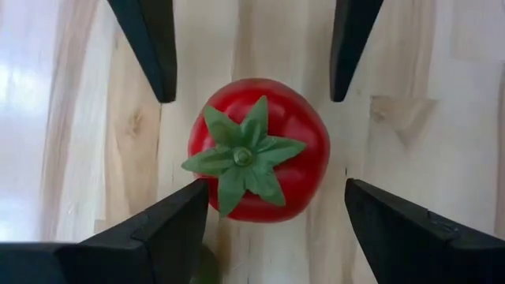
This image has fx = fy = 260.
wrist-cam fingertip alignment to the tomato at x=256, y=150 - Left 0.010 metres, up 0.018 metres.
